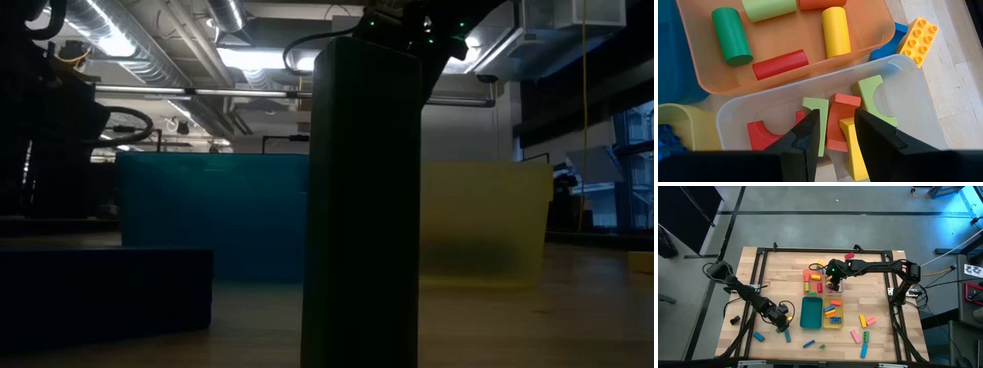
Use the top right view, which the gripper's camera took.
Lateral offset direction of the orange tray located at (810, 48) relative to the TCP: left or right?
left
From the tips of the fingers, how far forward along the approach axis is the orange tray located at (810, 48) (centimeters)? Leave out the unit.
12.8
